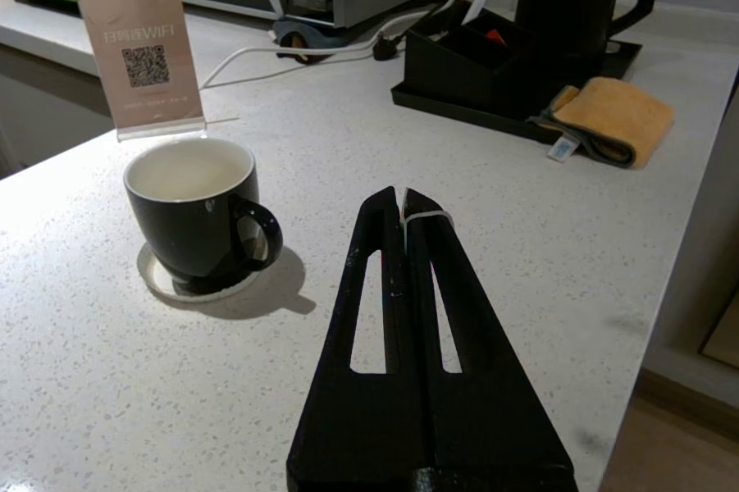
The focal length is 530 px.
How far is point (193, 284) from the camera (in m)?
0.40
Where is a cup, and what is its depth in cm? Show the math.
Pixel: (191, 182)
Endpoints: (177, 140), (232, 286)
Span in the image = √((232 - 177)² + (286 - 140)²) = 156 px
True span ≈ 11.9 cm
Depth = focal length · true span / span in the image = 530 · 11.9 / 156 = 40.4 cm
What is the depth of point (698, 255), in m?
1.03
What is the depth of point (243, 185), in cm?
36.6
